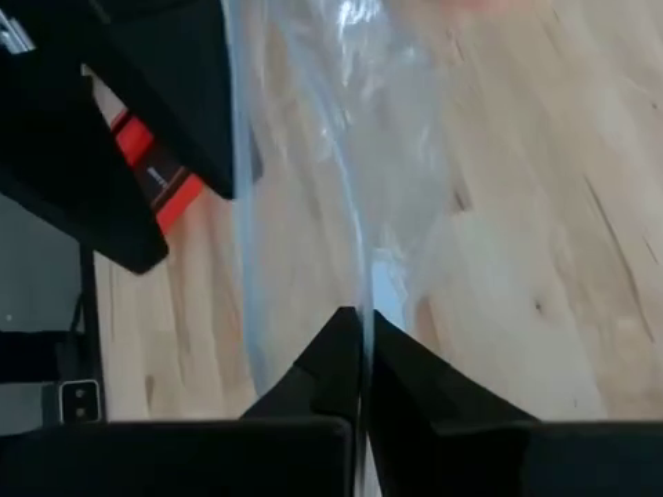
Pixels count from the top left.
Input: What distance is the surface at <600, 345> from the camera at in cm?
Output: ~33.3 cm.
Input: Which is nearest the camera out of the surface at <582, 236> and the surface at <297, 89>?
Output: The surface at <582, 236>.
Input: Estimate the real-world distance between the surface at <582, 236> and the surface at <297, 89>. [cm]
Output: ~29.7 cm.
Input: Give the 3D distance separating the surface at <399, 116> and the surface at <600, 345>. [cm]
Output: ~25.2 cm.
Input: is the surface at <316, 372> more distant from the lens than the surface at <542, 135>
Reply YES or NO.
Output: NO.
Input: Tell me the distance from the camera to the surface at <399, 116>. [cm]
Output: ~42.0 cm.
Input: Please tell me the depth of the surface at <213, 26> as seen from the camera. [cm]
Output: ~8.8 cm.
